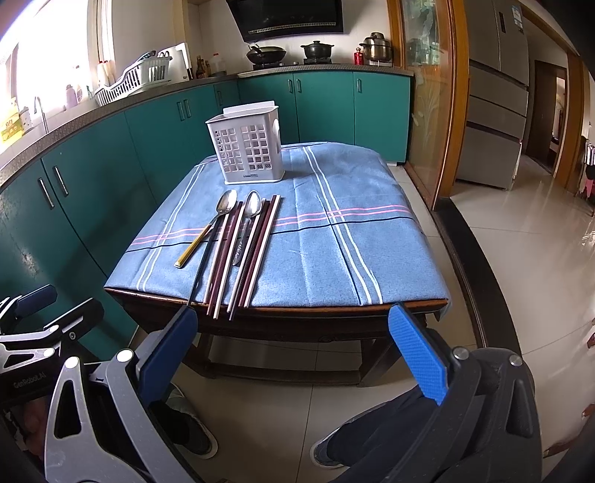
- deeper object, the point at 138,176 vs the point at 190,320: point at 138,176
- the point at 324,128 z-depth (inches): 61
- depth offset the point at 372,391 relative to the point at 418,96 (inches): -25
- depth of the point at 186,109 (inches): 36
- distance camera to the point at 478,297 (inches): 28
